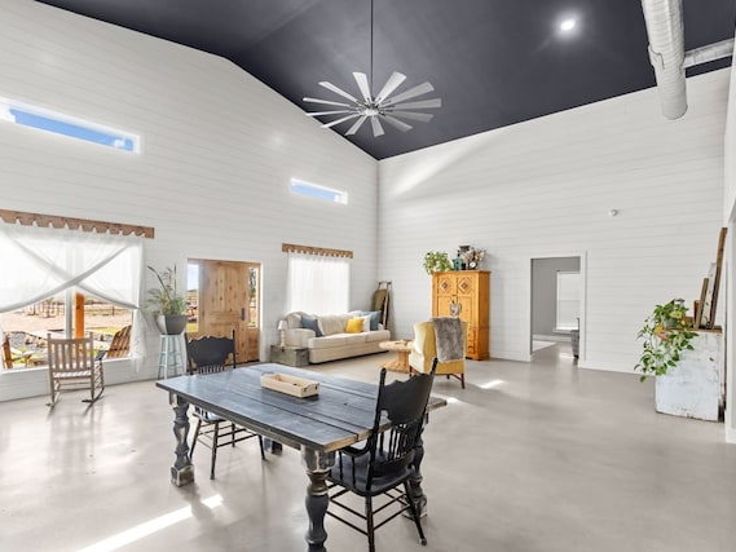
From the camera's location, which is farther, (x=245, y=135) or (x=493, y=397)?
(x=245, y=135)

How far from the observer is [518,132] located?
303 inches

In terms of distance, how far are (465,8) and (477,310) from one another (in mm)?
4754

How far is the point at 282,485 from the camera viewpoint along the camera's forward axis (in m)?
2.90

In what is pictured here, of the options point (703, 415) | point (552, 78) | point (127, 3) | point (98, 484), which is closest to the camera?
point (98, 484)

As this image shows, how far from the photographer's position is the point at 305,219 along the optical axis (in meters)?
8.21

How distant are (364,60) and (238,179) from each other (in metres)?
2.79

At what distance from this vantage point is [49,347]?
464 centimetres

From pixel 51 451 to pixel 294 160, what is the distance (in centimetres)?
596

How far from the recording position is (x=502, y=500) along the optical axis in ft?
8.89

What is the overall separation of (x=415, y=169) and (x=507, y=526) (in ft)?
25.0

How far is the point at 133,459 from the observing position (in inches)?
129

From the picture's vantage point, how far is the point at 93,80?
551 cm

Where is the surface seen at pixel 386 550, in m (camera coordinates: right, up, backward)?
(0.09, -1.43, -2.19)

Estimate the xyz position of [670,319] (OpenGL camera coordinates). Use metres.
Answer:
(3.36, -0.49, -4.68)

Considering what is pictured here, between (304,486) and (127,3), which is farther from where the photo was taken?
(127,3)

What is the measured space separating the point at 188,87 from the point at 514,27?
476 cm

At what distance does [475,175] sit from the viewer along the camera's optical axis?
27.0ft

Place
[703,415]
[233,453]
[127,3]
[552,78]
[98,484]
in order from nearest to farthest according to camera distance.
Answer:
[98,484] → [233,453] → [703,415] → [127,3] → [552,78]

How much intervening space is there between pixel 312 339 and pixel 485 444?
4198 millimetres

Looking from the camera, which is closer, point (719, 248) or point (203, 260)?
point (719, 248)

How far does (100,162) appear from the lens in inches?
220

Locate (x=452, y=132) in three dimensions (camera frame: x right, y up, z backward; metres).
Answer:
(1.63, 2.78, -8.14)
